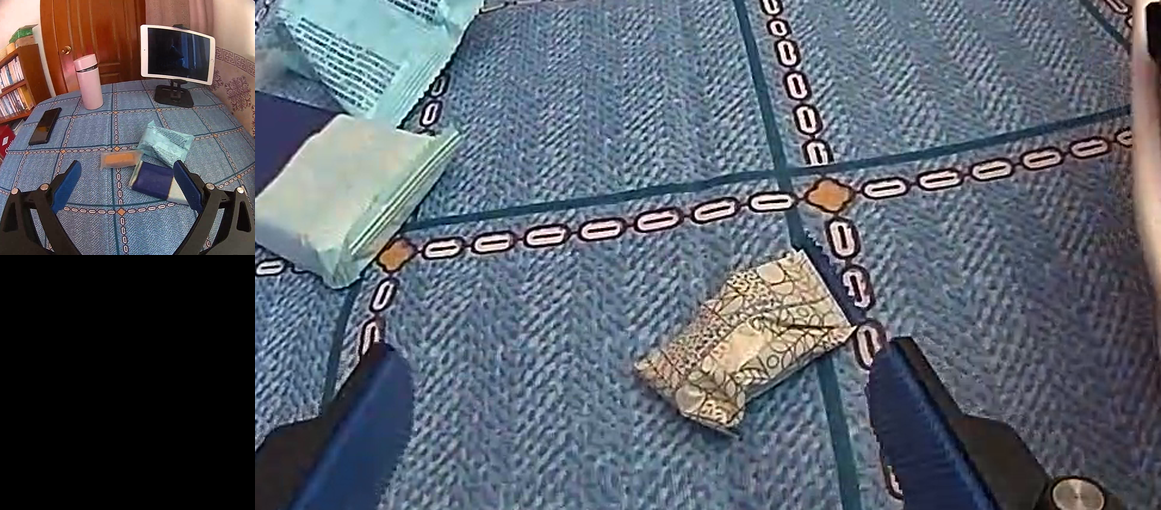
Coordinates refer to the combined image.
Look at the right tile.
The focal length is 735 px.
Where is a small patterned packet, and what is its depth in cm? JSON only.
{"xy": [743, 342], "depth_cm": 15.0}
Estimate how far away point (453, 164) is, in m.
0.235
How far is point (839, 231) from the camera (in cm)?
18.3
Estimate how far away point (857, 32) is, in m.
0.243
